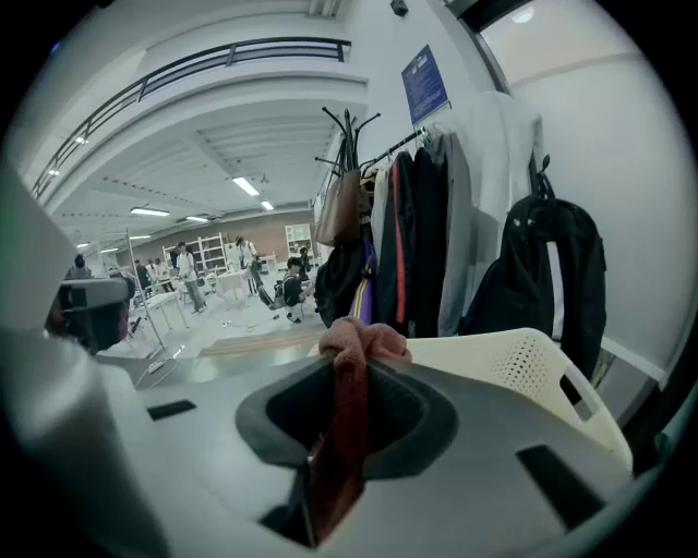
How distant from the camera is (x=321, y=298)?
908 mm

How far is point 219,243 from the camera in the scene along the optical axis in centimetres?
385.6

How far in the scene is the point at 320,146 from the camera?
89.75 inches

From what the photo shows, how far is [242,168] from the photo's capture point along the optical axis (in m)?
2.445

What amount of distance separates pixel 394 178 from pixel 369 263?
13.10 inches

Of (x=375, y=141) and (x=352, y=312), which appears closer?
(x=352, y=312)

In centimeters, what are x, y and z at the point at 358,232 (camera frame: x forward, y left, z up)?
(60.3, -3.8, 16.5)

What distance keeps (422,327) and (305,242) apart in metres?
3.943

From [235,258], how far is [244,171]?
7.090 ft

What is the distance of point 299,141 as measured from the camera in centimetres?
203.4

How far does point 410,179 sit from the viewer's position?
19.46 inches

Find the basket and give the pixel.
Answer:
(524, 360)

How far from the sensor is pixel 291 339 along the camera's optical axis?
6.826ft

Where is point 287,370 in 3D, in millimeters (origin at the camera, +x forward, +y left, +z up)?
(76, 32, -48)

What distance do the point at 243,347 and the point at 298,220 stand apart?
3.236m

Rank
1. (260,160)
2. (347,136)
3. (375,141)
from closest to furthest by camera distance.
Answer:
(347,136)
(375,141)
(260,160)

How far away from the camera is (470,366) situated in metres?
0.206

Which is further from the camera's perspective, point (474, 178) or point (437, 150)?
point (437, 150)

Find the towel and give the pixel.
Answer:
(360, 339)
